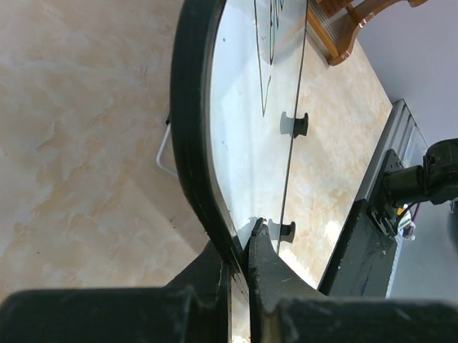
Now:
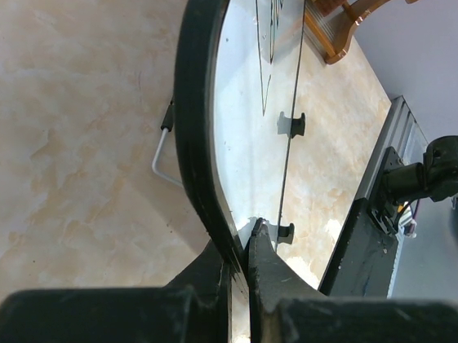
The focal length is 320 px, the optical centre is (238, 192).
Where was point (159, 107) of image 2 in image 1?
[164, 102]
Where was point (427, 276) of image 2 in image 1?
[425, 279]
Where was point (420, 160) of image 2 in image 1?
[421, 163]
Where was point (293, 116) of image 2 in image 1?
[296, 116]
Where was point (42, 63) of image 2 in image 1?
[50, 56]
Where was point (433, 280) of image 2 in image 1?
[431, 283]
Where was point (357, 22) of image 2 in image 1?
[360, 24]
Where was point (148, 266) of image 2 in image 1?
[150, 260]
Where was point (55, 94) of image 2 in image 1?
[61, 86]
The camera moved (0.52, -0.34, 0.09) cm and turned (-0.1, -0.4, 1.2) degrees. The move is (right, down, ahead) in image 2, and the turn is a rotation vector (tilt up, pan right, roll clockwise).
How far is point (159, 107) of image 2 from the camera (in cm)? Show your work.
Same point in image 1: (164, 102)
Lens distortion: small
Without the rotation = (164, 102) rotated by (0.1, 0.4, -1.2) degrees = (164, 103)
Shift in x = 164 - 159 = 5 px, too small to triangulate
Depth: about 30.3 cm
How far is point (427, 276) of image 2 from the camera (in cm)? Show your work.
Same point in image 1: (425, 279)
Lens distortion: small
Without the rotation = (425, 279) rotated by (0.1, 0.4, -1.2) degrees = (430, 275)
Shift in x = 430 - 427 = 3 px, too small to triangulate
Depth: about 61.8 cm
